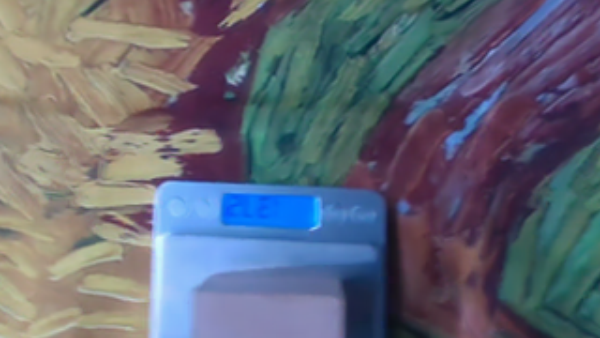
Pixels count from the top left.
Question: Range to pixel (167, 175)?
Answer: 15.4 inches

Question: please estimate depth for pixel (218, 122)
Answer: 15.4 inches

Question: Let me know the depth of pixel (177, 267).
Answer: 14.9 inches

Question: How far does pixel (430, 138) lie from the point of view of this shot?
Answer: 15.3 inches

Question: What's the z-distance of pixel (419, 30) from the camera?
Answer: 15.4 inches

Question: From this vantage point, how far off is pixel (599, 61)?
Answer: 15.2 inches

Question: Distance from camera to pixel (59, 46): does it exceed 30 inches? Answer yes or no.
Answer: no

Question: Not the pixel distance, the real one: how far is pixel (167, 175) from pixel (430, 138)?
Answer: 4.8 inches

